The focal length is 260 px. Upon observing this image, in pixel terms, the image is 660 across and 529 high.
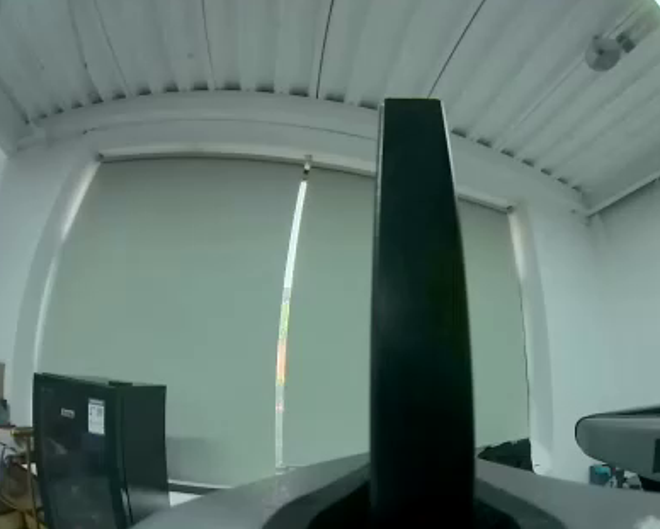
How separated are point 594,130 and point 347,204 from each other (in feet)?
6.899

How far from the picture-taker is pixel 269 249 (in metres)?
1.646

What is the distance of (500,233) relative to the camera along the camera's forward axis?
6.250 feet

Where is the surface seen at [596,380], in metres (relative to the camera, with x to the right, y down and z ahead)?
(2.160, 0.855, 1.230)

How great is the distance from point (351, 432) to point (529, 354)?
1475 mm

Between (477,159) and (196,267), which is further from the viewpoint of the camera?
(477,159)

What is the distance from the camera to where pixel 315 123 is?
179.2cm

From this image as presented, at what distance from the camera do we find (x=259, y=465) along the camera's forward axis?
1144 mm

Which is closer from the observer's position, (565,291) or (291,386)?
(291,386)

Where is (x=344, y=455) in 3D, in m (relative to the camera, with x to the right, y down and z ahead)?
(0.029, 1.038, 1.178)

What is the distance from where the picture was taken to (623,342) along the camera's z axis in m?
1.260

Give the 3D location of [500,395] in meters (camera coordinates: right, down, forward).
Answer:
(1.170, 0.888, 1.354)

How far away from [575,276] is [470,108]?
5.461 ft

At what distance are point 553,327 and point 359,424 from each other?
5.187 ft

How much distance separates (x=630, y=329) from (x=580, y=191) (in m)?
1.522

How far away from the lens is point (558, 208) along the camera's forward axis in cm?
190.2

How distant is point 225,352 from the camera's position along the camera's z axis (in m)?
1.384

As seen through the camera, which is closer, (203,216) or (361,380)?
(361,380)

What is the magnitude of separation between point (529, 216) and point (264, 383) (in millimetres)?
2341

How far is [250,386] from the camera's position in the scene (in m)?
1.317

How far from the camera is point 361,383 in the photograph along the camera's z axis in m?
1.354
